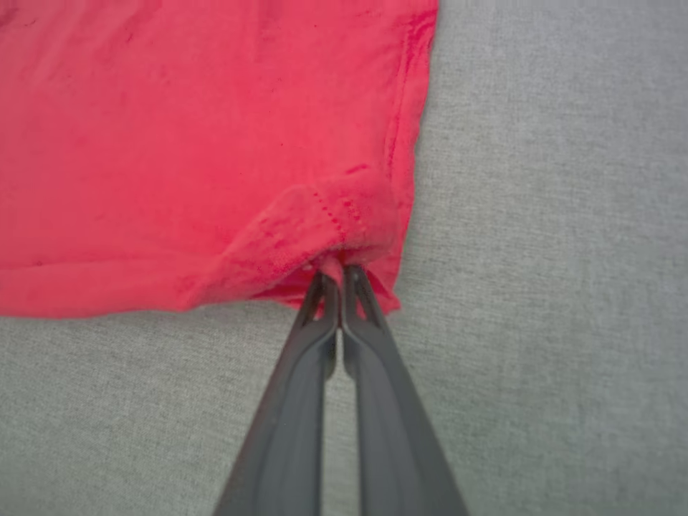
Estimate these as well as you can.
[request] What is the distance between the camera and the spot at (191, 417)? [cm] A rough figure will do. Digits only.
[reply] 16
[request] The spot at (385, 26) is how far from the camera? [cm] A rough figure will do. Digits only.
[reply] 21
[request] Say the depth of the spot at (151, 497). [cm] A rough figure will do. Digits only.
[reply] 15
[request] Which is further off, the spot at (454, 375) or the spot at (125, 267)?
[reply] spot at (125, 267)
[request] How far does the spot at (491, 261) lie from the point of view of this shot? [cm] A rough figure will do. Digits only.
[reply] 16
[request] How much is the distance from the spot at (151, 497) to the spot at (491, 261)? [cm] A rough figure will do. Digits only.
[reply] 18
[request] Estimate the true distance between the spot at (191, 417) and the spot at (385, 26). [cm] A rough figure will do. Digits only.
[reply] 24
